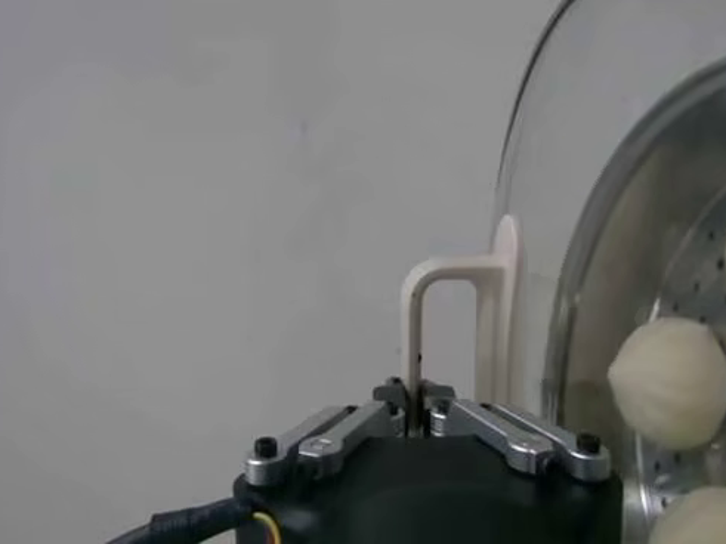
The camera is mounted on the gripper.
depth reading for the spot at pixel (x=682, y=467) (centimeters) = 28.6
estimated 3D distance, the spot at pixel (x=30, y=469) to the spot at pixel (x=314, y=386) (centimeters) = 36.9
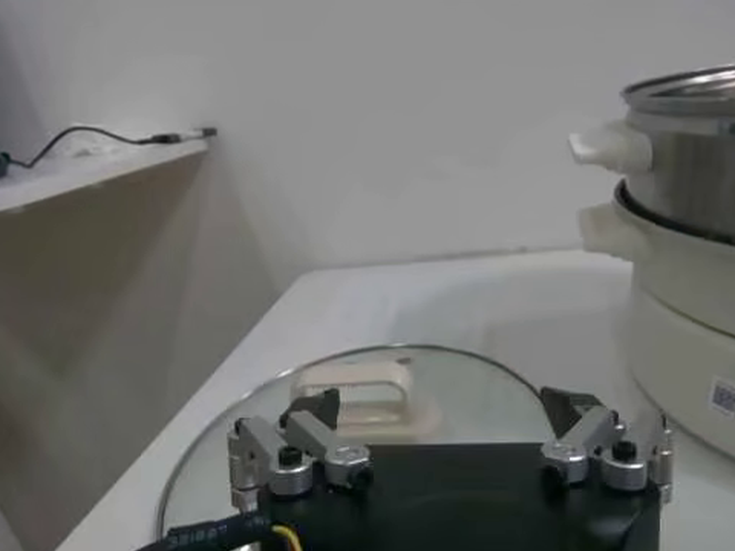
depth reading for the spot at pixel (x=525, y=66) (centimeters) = 60.3
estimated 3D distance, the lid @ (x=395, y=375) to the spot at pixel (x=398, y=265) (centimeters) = 39.7
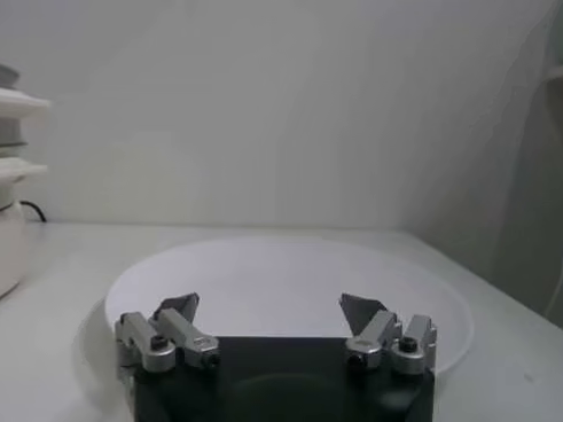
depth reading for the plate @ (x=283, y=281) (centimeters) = 42.9
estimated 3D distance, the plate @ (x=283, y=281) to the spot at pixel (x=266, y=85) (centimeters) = 34.6
